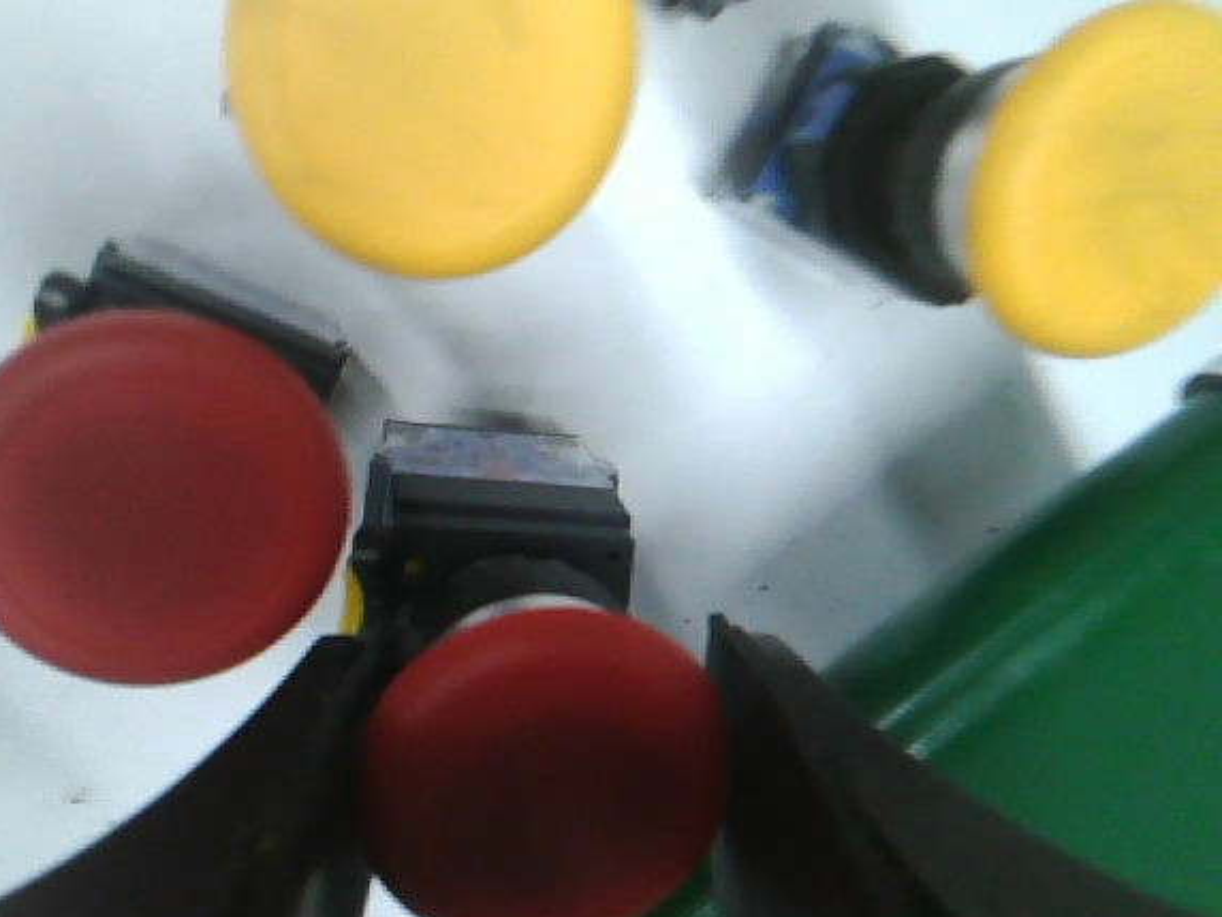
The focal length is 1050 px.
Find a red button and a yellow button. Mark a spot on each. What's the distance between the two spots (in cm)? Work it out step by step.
Red button: pixel (146, 475), depth ≈ 10.1 cm
Yellow button: pixel (436, 133), depth ≈ 9.8 cm
Offset across the image ≈ 4.2 cm
Depth offset = 10.1 - 9.8 = 0.3 cm
Total distance = √(offset across the image² + depth offset²) = √(4.2² + 0.3²) = 4.2 cm
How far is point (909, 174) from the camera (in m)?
0.136
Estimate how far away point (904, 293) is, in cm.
16.9
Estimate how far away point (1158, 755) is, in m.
0.153
